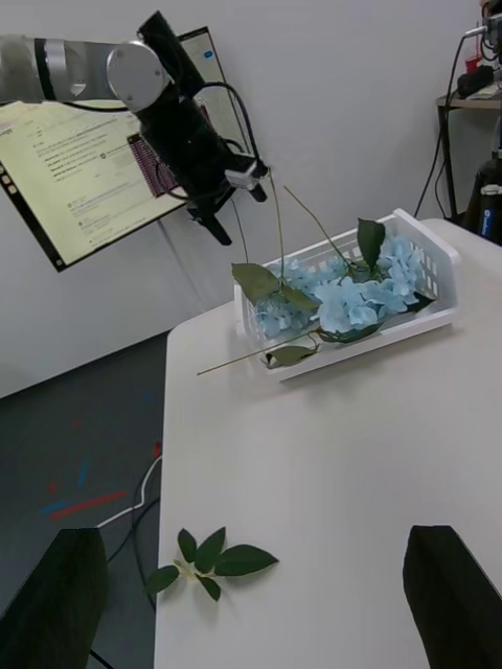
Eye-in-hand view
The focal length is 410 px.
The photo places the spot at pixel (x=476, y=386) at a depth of 0.56 m.
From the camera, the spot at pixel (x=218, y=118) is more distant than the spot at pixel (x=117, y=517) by 0.32 m.
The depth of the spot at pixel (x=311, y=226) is 2.42 m.
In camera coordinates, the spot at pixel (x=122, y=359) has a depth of 2.69 m.
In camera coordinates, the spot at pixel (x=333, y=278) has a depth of 0.86 m.
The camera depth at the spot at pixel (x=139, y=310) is 2.58 m.
